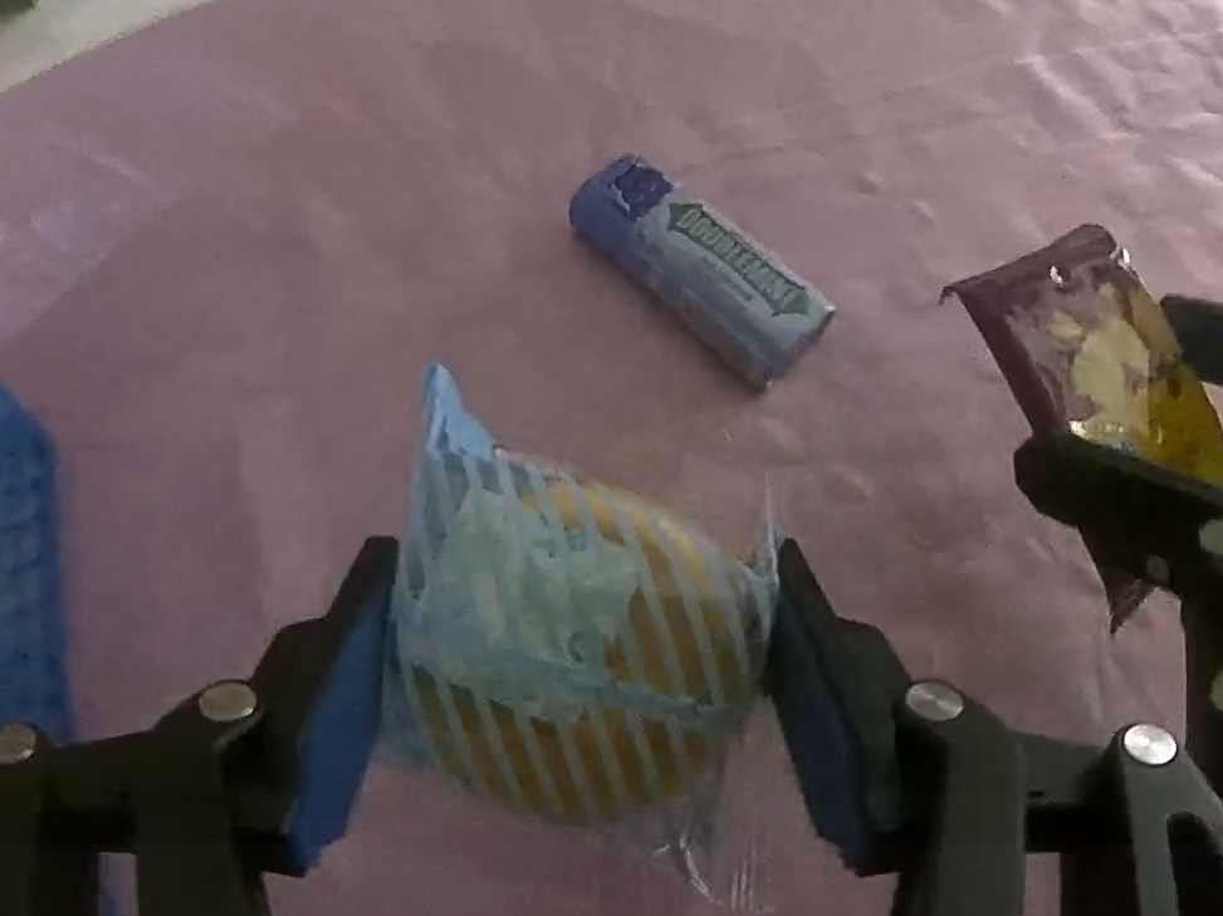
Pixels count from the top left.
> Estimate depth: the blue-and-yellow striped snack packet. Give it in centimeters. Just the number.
10.0
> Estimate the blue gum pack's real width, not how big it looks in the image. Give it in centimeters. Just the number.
3.1
